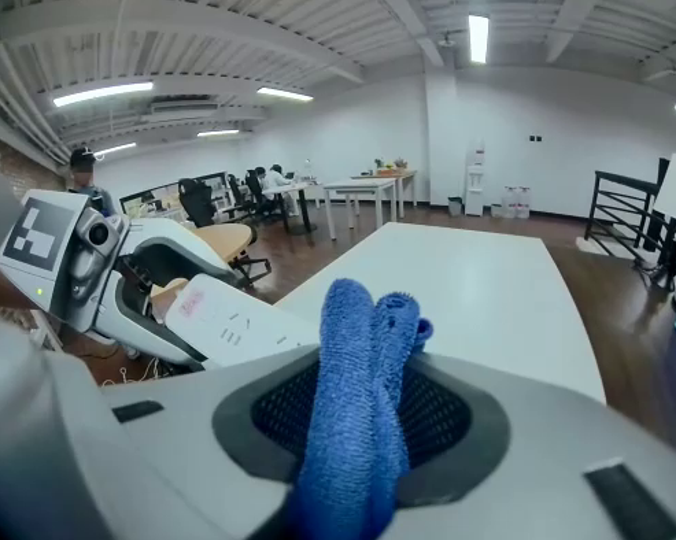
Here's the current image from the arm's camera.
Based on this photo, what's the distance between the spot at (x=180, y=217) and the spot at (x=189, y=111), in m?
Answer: approximately 2.203m
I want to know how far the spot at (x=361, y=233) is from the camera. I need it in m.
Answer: approximately 2.979m
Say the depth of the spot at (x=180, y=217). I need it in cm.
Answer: approximately 381.7cm
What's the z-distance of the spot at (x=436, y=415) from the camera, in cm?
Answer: approximately 6.4cm
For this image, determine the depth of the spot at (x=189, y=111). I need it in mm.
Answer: approximately 3050mm
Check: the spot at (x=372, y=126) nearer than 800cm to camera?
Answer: yes
